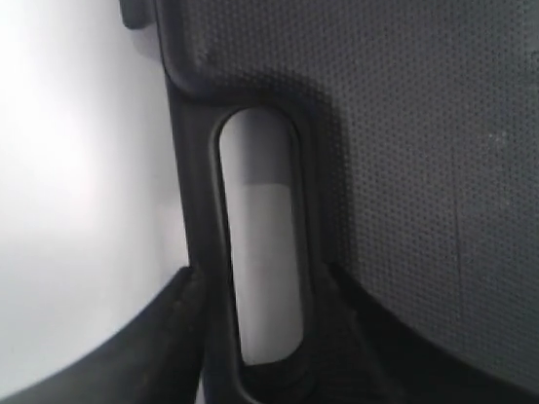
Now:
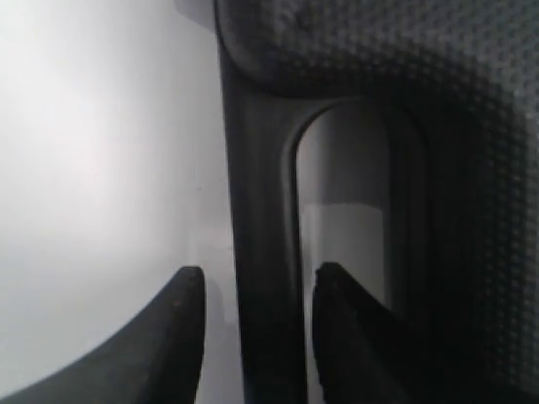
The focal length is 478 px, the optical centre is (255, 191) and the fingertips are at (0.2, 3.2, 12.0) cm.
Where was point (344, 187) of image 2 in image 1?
[261, 170]
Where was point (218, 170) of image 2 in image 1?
[169, 163]
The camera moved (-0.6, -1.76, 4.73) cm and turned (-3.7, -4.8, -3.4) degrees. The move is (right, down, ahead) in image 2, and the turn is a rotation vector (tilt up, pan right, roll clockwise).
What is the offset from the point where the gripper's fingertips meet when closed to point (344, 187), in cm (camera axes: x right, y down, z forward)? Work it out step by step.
Same point in image 1: (261, 170)
Lens distortion: small
Without the rotation = (261, 170) rotated by (3.7, 4.8, 3.4) degrees = (303, 140)
Shift in y = 140 - 187 = -47 px
Pixels from centre = 140 - 191 = -51 px
Depth = (focal length * move down - pixels from centre * move ahead) / shift = (478 * (-1.76) - (-51) * 4.73) / (-47) = (-841.28 - (-241.23)) / (-47) = -600.05 / (-47) = 12.8 cm
Right of the camera = (x - centre x) * depth / focal length = (344 - 255) * 12.8 / 478 = 2.4 cm
Down from the camera = (y - centre y) * depth / focal length = (187 - 191) * 12.8 / 478 = -0.1 cm
Offset = (right, down, depth) - fingertips = (2.4, -0.1, 12.8) - (0.2, 3.2, 12.0) = (2.2, -3.3, 0.8) cm
Between the fingers? no
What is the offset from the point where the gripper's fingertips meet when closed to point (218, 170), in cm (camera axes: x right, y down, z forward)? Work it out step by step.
Same point in image 1: (169, 163)
Lens distortion: small
Without the rotation = (169, 163) rotated by (3.7, 4.8, 3.4) degrees = (212, 129)
Shift in y = 129 - 170 = -41 px
Pixels from centre = 129 - 191 = -62 px
Depth = (focal length * move down - pixels from centre * move ahead) / shift = (478 * (-1.76) - (-62) * 4.73) / (-41) = (-841.28 - (-293.26)) / (-41) = -548.02 / (-41) = 13.4 cm
Right of the camera = (x - centre x) * depth / focal length = (218 - 255) * 13.4 / 478 = -1.0 cm
Down from the camera = (y - centre y) * depth / focal length = (170 - 191) * 13.4 / 478 = -0.6 cm
Offset = (right, down, depth) - fingertips = (-1.0, -0.6, 13.4) - (0.2, 3.2, 12.0) = (-1.2, -3.8, 1.4) cm
Between the fingers? no
